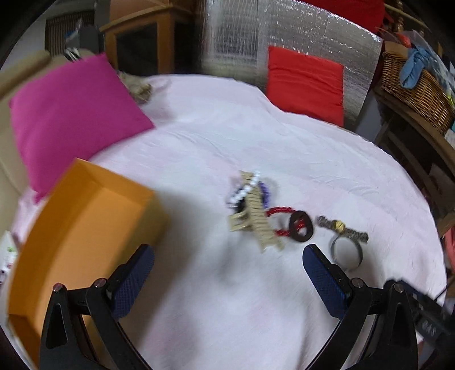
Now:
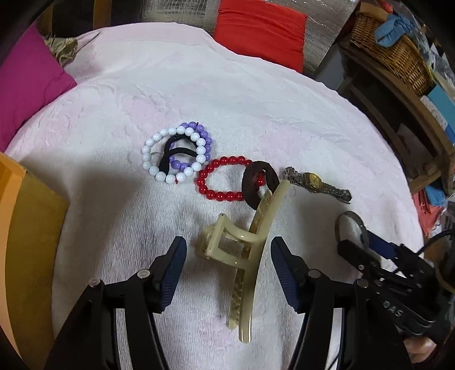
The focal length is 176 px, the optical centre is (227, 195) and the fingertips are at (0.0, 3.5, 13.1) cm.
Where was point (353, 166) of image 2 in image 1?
[375, 214]
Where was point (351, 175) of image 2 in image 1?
[372, 221]
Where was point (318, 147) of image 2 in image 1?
[347, 199]
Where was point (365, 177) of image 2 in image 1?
[385, 222]
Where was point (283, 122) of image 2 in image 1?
[321, 181]
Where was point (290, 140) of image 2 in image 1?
[325, 195]
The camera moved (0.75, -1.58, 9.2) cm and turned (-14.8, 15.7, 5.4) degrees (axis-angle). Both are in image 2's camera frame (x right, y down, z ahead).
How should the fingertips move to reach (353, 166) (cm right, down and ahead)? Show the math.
Same point in image 1: (375, 214)
Lens distortion: too large to triangulate
Estimated depth ≈ 23.2 cm
Right of the camera ≈ 20.9 cm
Down from the camera ≈ -4.8 cm
From the fingertips = (right, down, depth) - fingertips = (20.9, -4.8, 23.2) - (0.0, 3.5, 13.1) = (20.9, -8.3, 10.1) cm
If I closed now, would that point be between the fingertips? no
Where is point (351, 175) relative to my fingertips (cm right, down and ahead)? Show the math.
Same point in image 1: (372, 221)
Lens distortion: too large to triangulate
Estimated depth ≈ 22.2 cm
Right of the camera ≈ 19.5 cm
Down from the camera ≈ -3.1 cm
From the fingertips = (right, down, depth) - fingertips = (19.5, -3.1, 22.2) - (0.0, 3.5, 13.1) = (19.5, -6.6, 9.1) cm
If I closed now, would that point be between the fingertips? no
